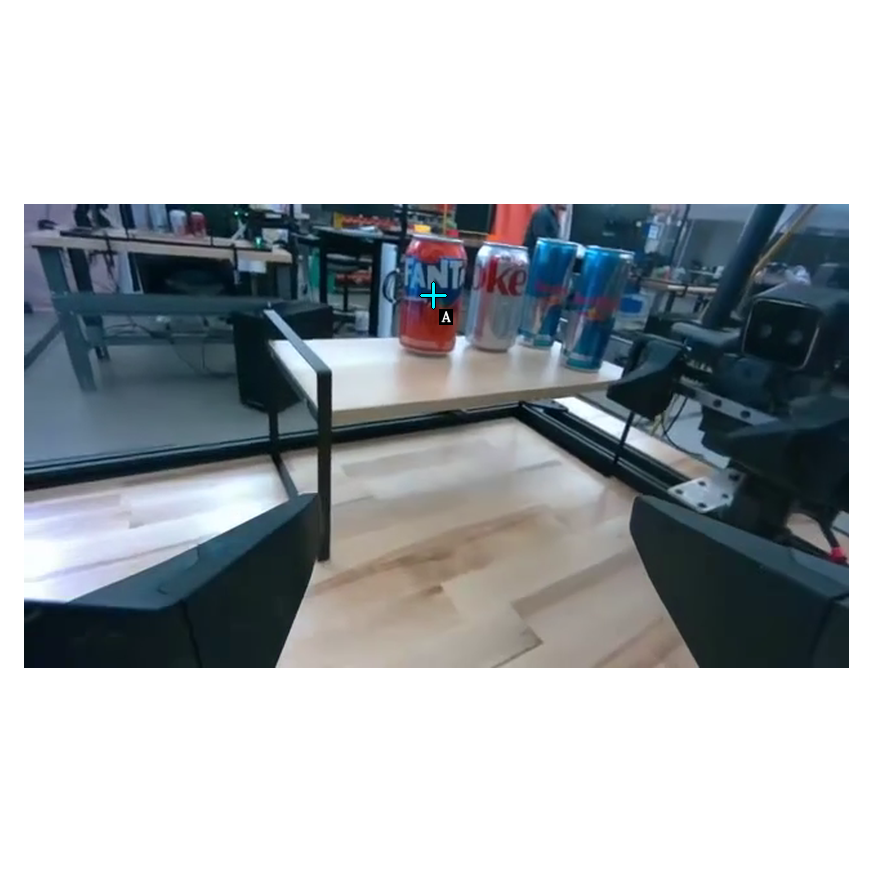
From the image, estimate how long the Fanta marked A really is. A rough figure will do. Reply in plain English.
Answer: 124 millimetres or so.
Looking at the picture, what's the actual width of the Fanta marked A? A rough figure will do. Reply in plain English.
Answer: Probably around 61 millimetres.
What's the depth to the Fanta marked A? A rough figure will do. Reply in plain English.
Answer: Maybe 446 millimetres.
